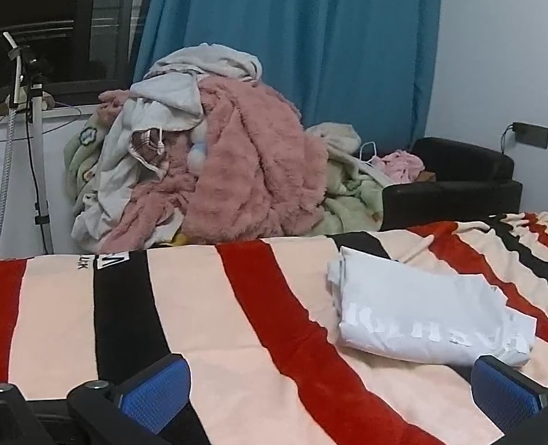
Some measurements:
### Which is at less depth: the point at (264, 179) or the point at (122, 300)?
The point at (122, 300).

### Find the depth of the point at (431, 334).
523 millimeters.

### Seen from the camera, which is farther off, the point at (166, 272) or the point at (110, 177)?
The point at (110, 177).

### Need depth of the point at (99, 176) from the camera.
1341 millimeters.

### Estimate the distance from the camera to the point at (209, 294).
633 millimeters.

